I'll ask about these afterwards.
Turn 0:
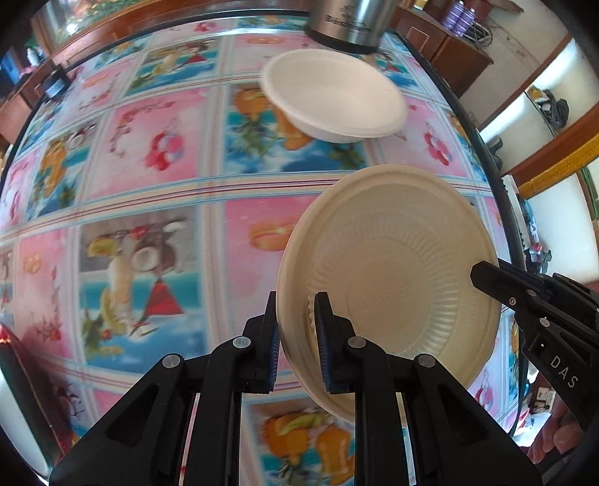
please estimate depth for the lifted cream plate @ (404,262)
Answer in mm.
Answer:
147 millimetres
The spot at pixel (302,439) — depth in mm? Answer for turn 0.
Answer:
128 millimetres
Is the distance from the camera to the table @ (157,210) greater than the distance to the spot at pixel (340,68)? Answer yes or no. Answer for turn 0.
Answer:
No
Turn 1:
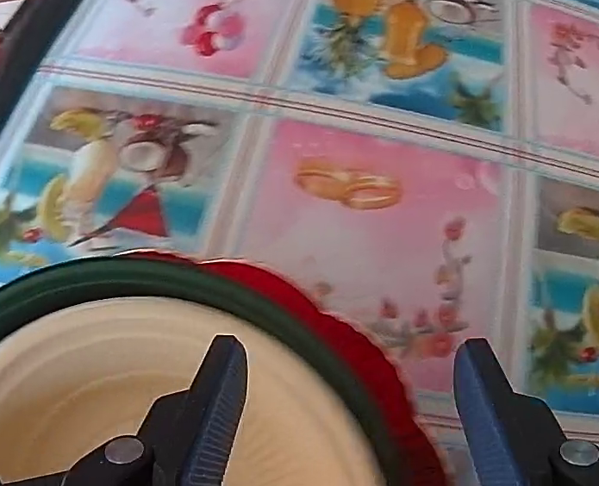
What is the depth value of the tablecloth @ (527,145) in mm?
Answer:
276 millimetres
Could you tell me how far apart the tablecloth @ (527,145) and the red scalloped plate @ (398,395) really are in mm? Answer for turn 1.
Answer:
173 millimetres
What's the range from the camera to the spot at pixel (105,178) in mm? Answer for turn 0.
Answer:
155 millimetres
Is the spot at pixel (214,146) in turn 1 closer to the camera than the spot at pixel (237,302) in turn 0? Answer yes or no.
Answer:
No
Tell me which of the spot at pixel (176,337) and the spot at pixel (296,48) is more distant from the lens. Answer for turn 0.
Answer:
The spot at pixel (296,48)
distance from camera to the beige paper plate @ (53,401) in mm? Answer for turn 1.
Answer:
165 millimetres
